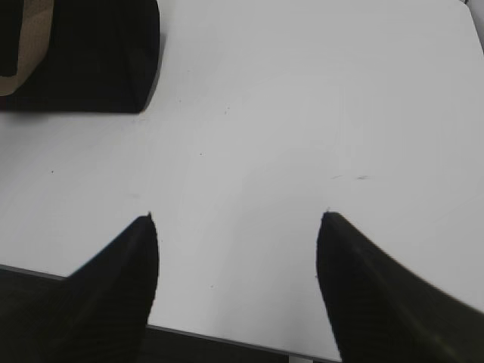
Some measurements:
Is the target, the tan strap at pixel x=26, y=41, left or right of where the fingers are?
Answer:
Left.
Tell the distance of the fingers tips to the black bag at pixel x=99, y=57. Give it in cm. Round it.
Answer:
32 cm.
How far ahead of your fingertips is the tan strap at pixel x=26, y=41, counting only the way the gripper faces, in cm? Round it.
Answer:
27 cm.
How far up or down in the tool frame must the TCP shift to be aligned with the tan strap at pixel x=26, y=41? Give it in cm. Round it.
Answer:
Up: 4 cm.
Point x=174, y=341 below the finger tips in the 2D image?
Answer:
Yes.
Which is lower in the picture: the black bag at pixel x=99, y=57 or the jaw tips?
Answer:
The jaw tips.
